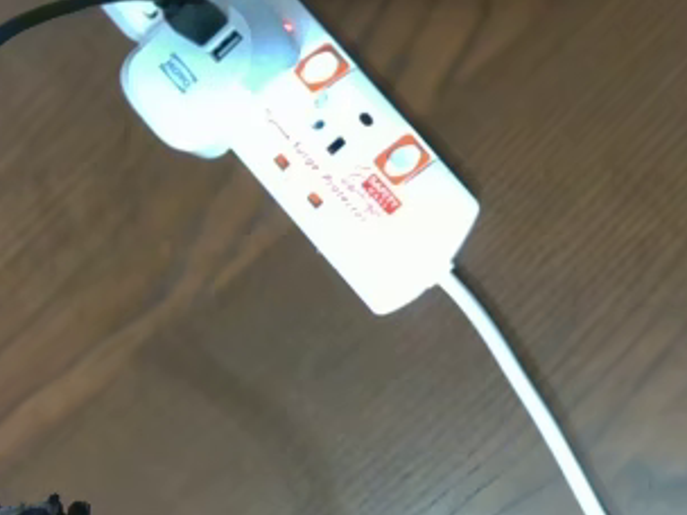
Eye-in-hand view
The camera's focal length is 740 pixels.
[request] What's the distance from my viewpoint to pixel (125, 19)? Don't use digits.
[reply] Thirty-four centimetres
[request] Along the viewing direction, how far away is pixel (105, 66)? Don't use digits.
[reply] Thirty-seven centimetres
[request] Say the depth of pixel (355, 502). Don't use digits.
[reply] Thirty-four centimetres
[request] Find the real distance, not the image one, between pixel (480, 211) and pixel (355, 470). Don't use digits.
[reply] Thirteen centimetres
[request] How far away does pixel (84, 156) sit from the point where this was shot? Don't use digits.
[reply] Thirty-seven centimetres
